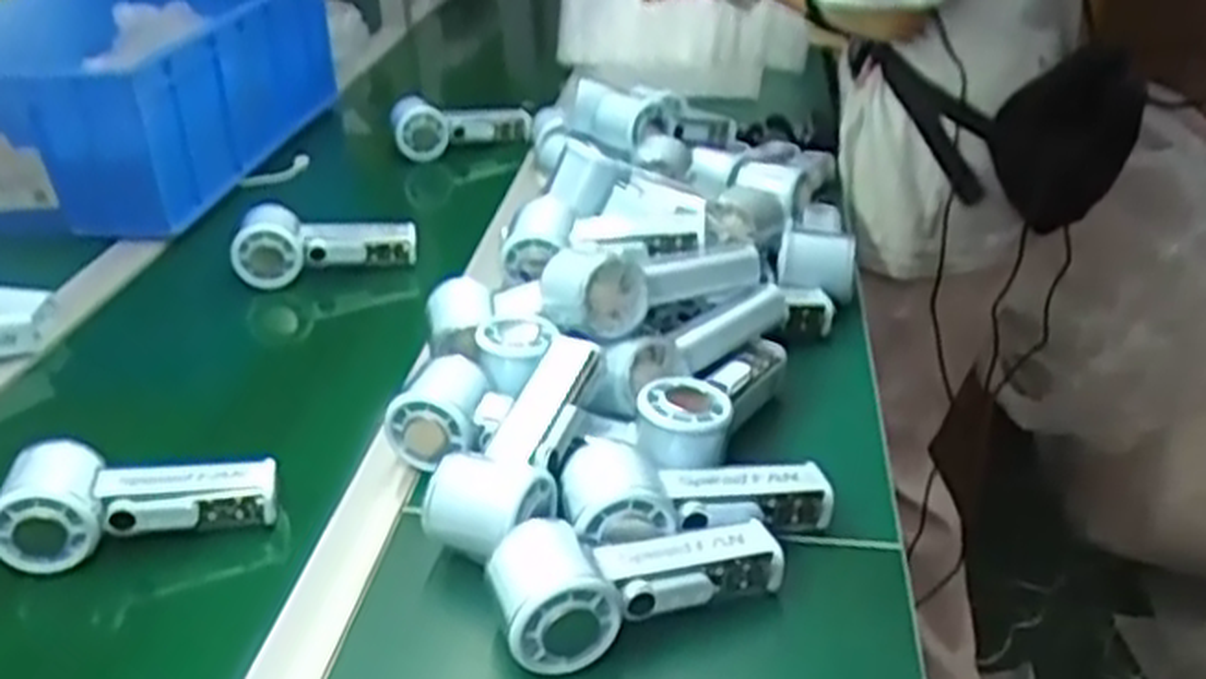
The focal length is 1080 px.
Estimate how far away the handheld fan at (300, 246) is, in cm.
94.5
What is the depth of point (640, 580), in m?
0.53
